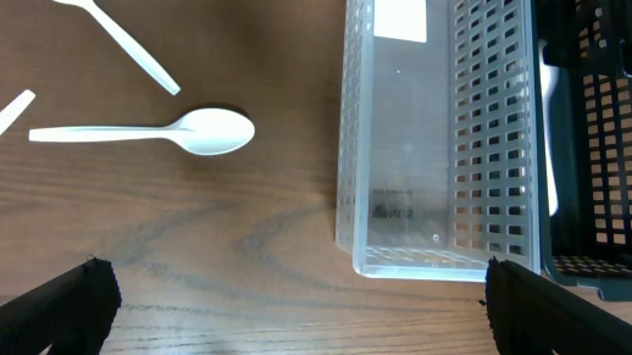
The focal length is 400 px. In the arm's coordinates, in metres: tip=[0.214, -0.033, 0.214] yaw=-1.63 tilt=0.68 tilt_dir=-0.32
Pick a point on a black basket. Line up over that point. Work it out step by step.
Black basket: at (613, 233)
Spot straight below the gripper: (238, 238)
Gap right in the picture ≈ 0.315 m
Gap up in the picture ≈ 0.006 m
Picture right, in the arm's axes = (cos(yaw), sin(yaw)) = (cos(-1.63), sin(-1.63)) = (-0.059, -0.998)
Picture up, in the arm's axes = (-sin(yaw), cos(yaw)) = (0.998, -0.059)
Move = gap right × picture right + gap up × picture up = 0.315 × (-0.059, -0.998) + 0.006 × (0.998, -0.059) = (-0.013, -0.315) m
Goal = tip + move = (0.214, -0.033) + (-0.013, -0.315) = (0.201, -0.348) m
Length of the move = √((-0.013)² + (-0.315)²) = 0.315 m
Lined up before moving (within 0.02 m)? 0.315 ≥ 0.02, so no
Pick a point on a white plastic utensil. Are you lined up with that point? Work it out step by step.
White plastic utensil: at (214, 131)
Spot straight below the gripper: (238, 238)
Gap right in the picture ≈ -0.022 m
Gap up in the picture ≈ 0.084 m
Picture right, in the arm's axes = (cos(yaw), sin(yaw)) = (cos(-1.63), sin(-1.63)) = (-0.059, -0.998)
Picture up, in the arm's axes = (-sin(yaw), cos(yaw)) = (0.998, -0.059)
Move = gap right × picture right + gap up × picture up = -0.022 × (-0.059, -0.998) + 0.084 × (0.998, -0.059) = (0.085, 0.017) m
Goal = tip + move = (0.214, -0.033) + (0.085, 0.017) = (0.299, -0.016) m
Length of the move = √(0.085² + 0.017²) = 0.087 m
Lined up (within 0.02 m)? 0.087 ≥ 0.02, so no
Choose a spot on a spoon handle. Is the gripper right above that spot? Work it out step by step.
Spoon handle: at (138, 54)
Spot straight below the gripper: (238, 238)
Gap right in the picture ≈ -0.086 m
Gap up in the picture ≈ 0.145 m
Picture right, in the arm's axes = (cos(yaw), sin(yaw)) = (cos(-1.63), sin(-1.63)) = (-0.059, -0.998)
Picture up, in the arm's axes = (-sin(yaw), cos(yaw)) = (0.998, -0.059)
Move = gap right × picture right + gap up × picture up = -0.086 × (-0.059, -0.998) + 0.145 × (0.998, -0.059) = (0.150, 0.077) m
Goal = tip + move = (0.214, -0.033) + (0.150, 0.077) = (0.364, 0.044) m
Length of the move = √(0.150² + 0.077²) = 0.169 m
Lined up (within 0.02 m)? 0.169 ≥ 0.02, so no
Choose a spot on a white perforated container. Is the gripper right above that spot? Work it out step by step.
White perforated container: at (438, 179)
Spot straight below the gripper: (238, 238)
Gap right in the picture ≈ 0.174 m
Gap up in the picture ≈ 0.051 m
Picture right, in the arm's axes = (cos(yaw), sin(yaw)) = (cos(-1.63), sin(-1.63)) = (-0.059, -0.998)
Picture up, in the arm's axes = (-sin(yaw), cos(yaw)) = (0.998, -0.059)
Move = gap right × picture right + gap up × picture up = 0.174 × (-0.059, -0.998) + 0.051 × (0.998, -0.059) = (0.041, -0.177) m
Goal = tip + move = (0.214, -0.033) + (0.041, -0.177) = (0.255, -0.210) m
Length of the move = √(0.041² + (-0.177)²) = 0.182 m
Lined up (within 0.02 m)? 0.182 ≥ 0.02, so no
